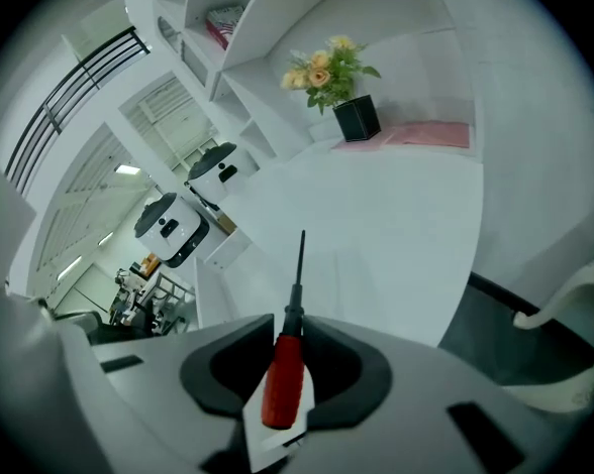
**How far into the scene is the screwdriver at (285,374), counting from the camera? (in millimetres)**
About 85 mm.

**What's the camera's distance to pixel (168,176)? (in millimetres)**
The camera is 1410 mm from pixel (168,176).

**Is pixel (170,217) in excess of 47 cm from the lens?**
yes

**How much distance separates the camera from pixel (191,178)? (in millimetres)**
Depth: 1101 mm.

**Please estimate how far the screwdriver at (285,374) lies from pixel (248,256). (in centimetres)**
Approximately 49.3 cm.

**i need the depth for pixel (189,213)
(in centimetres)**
It's 115.0 cm away.

